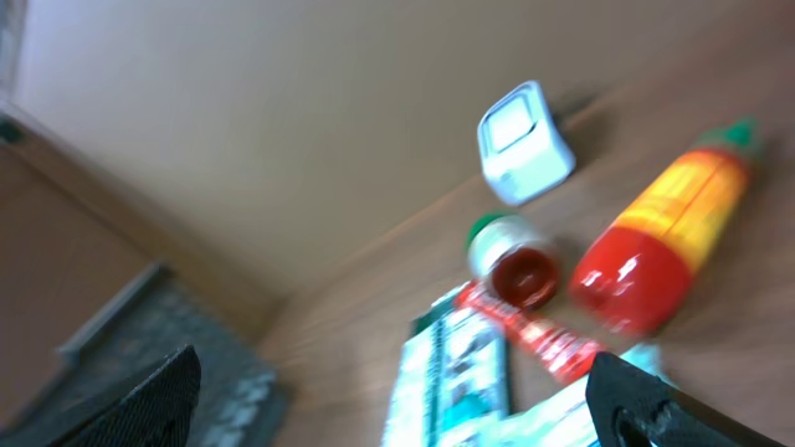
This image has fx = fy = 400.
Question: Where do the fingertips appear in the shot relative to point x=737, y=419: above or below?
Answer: above

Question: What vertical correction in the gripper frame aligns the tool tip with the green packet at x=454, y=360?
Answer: down by 19 centimetres

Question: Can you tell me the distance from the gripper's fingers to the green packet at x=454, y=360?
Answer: around 29 centimetres

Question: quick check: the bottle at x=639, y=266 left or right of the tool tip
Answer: right

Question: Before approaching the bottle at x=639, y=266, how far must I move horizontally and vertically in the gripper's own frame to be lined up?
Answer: right by 14 centimetres, down by 5 centimetres

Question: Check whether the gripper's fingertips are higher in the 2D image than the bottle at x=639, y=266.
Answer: no

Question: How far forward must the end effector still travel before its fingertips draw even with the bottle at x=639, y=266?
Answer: around 13 centimetres

